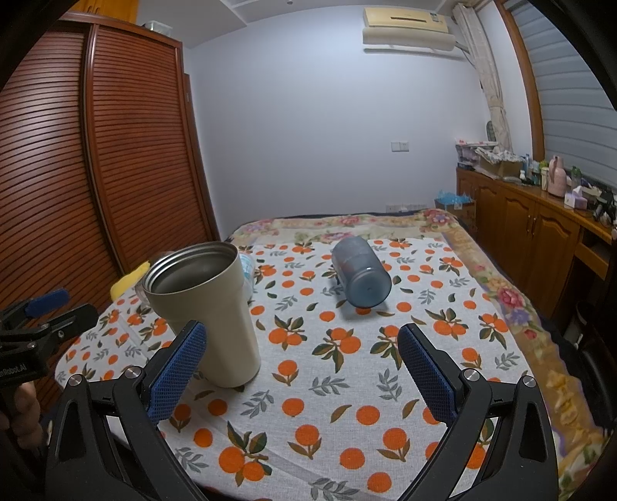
[INFO] the blue translucent cup located at <361, 272> depth value (cm): 29
[INFO] real distance the floral bed located at <347, 226> to the blue translucent cup located at <361, 272> (cm): 112
[INFO] depth to the floral bed located at <347, 226> (cm): 137
